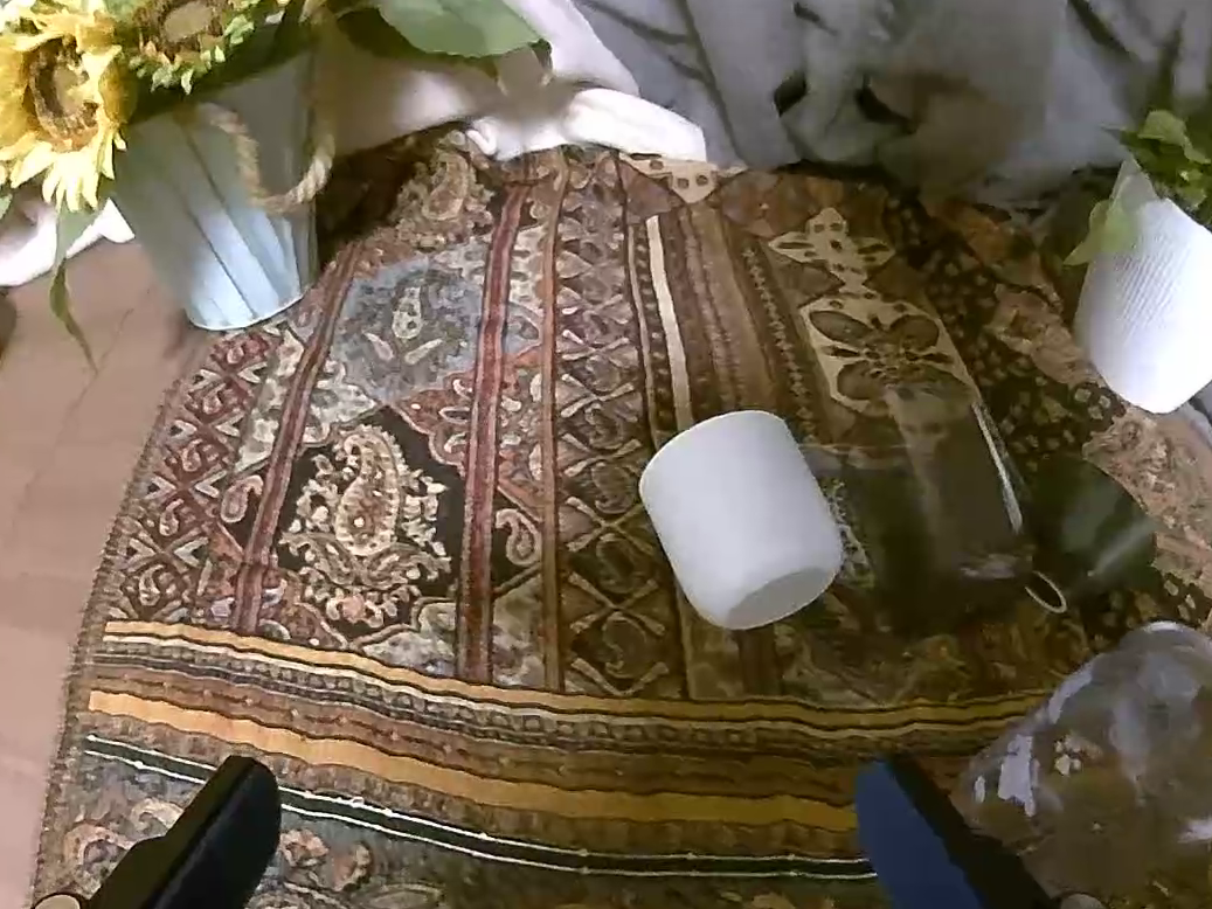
Q1. If the image were flipped vertically, which would be further left, the white cup or the sunflower vase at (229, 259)?
(A) the sunflower vase
(B) the white cup
A1. A

Q2. If objects are stored in an array ordered by image column, with index 0 at the left, which gets the last index: the sunflower vase or the white cup?
(A) the white cup
(B) the sunflower vase
A2. A

Q3. If your eyes travel down the frame, which of the sunflower vase or the white cup is the final one they meet?
(A) the sunflower vase
(B) the white cup
A3. B

Q4. If you slide a sheet of paper up over the printed photo from its bottom edge, which of the sunflower vase or the white cup gets hidden first?
(A) the white cup
(B) the sunflower vase
A4. A

